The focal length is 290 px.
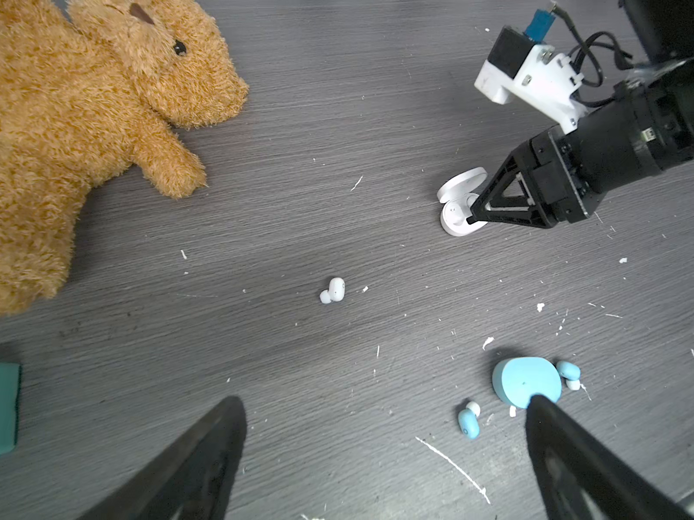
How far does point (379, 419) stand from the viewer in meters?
0.263

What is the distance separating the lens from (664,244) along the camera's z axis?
12.94 inches

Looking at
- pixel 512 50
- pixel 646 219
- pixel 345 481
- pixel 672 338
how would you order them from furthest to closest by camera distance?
pixel 646 219 → pixel 672 338 → pixel 345 481 → pixel 512 50

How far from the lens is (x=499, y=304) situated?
0.298m

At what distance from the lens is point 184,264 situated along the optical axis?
301 millimetres

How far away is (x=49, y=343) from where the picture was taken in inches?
10.88

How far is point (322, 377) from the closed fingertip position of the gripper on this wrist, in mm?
187

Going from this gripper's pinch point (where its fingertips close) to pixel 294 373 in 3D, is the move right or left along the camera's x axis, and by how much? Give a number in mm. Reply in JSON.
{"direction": "left", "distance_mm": 56}

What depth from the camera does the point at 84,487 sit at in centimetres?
24.7

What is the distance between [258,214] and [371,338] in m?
0.168

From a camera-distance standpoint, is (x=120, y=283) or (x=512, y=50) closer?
(x=512, y=50)

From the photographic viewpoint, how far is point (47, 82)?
0.833 feet

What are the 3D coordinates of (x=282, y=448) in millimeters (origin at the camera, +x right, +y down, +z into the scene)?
(-51, 145, 255)

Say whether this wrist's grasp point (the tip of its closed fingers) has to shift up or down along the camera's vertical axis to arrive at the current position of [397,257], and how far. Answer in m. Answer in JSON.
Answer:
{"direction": "up", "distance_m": 0.050}

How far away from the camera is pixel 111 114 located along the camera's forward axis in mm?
278

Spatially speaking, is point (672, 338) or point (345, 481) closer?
point (345, 481)

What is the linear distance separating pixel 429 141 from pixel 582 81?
0.594ft

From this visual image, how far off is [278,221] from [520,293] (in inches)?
10.73

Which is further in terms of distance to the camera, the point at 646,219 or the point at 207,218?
the point at 646,219

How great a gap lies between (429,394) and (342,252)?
0.155 meters

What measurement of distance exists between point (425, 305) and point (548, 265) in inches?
6.23

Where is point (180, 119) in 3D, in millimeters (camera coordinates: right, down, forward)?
(-168, -135, 316)

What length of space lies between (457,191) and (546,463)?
0.267m

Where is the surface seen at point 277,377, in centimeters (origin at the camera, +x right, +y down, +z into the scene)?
(-5.9, 9.7, 27.2)

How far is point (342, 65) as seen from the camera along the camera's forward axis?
39.6 cm

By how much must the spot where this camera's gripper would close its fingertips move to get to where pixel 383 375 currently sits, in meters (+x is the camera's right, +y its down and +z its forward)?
(0.025, 0.053, 0.178)

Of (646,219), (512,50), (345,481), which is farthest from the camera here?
(646,219)
